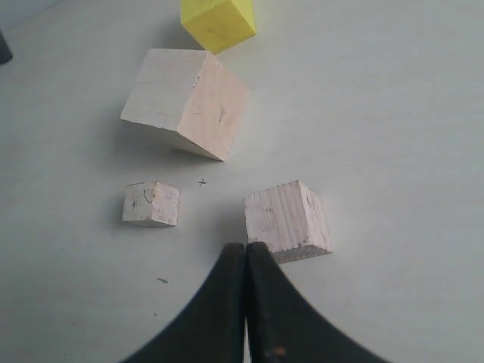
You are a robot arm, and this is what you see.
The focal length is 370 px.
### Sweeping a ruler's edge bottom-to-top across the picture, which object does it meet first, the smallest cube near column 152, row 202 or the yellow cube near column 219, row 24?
The smallest cube.

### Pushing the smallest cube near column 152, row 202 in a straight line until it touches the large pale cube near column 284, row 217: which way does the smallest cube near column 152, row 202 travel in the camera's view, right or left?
Right.

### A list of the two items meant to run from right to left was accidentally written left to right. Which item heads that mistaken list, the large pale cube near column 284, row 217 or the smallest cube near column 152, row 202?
The smallest cube.

